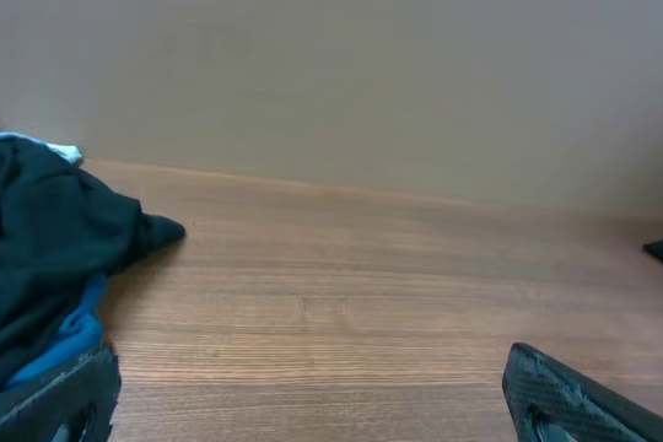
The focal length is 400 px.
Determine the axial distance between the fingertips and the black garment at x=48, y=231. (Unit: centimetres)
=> 19.4
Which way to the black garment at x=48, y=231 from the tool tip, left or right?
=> left
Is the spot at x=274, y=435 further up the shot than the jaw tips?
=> no
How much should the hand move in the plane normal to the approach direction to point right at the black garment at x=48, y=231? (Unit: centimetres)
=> left by 20.1, down by 6.6
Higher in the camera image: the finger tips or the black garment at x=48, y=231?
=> the black garment at x=48, y=231
